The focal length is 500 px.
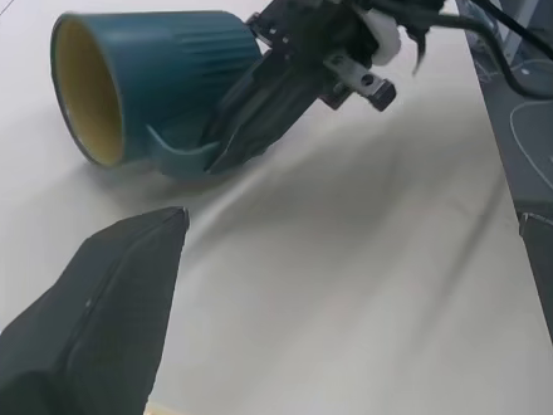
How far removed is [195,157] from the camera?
0.260 m

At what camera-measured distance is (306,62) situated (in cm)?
24.6

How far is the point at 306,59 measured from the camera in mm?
244

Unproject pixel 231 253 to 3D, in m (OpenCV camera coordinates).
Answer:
(-0.025, 0.026, 0.285)

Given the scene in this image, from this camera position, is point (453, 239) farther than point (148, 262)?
Yes

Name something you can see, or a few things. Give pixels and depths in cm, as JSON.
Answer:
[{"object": "mug", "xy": [153, 82], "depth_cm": 25.3}]

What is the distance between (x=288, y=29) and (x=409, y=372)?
18.0 cm

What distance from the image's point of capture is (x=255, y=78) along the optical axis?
0.255 meters

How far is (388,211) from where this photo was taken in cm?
30.3

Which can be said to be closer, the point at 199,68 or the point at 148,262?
the point at 148,262

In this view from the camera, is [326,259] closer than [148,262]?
No

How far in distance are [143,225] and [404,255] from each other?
0.725ft

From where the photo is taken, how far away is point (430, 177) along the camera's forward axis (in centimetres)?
31.9

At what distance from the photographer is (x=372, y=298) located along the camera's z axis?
0.879ft

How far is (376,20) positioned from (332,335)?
0.160 meters

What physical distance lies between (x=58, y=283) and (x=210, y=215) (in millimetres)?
232

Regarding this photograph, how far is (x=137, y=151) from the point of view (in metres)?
0.265

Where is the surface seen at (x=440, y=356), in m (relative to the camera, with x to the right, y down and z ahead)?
(0.083, 0.076, 0.246)
